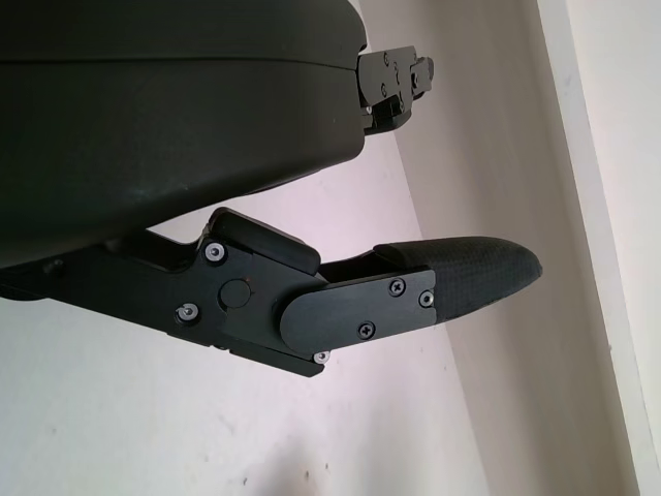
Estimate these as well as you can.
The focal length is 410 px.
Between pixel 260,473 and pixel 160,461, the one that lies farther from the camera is pixel 260,473.
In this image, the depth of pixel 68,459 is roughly 10cm.
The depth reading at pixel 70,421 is 10cm.
